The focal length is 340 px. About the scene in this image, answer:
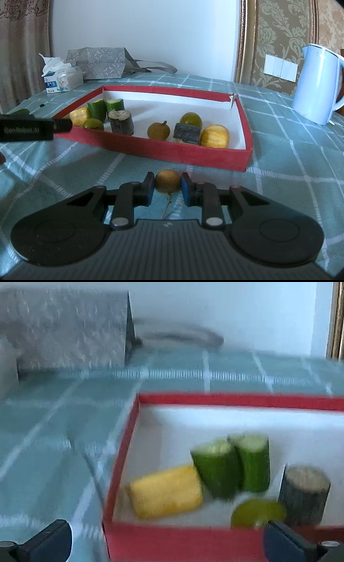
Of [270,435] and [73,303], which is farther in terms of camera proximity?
[73,303]

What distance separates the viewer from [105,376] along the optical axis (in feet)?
1.615

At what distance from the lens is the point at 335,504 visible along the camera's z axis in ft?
0.782

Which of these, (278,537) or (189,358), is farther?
(189,358)

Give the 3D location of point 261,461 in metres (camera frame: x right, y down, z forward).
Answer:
(0.064, 0.028, 0.238)

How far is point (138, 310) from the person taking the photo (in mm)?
771

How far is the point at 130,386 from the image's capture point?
0.457m

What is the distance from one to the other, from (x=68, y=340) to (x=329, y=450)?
0.391 metres

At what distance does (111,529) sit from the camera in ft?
0.580

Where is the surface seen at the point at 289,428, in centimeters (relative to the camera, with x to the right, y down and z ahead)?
(12.3, 0.5, 34.3)

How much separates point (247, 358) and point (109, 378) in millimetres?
249

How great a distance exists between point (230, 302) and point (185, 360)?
0.918 ft

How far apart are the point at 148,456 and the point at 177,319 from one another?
21.77 inches

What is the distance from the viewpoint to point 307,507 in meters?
0.205

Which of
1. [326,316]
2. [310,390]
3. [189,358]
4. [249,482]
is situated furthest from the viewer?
[326,316]

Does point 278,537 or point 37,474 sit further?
point 37,474

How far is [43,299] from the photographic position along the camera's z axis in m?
0.477

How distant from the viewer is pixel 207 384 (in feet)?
1.532

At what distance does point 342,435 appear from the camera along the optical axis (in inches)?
13.04

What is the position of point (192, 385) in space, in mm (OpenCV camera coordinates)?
(28, -50, 461)

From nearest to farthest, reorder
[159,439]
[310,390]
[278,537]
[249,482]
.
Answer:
1. [278,537]
2. [249,482]
3. [159,439]
4. [310,390]

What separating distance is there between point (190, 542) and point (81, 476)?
0.414 ft

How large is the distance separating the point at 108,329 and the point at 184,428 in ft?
0.789
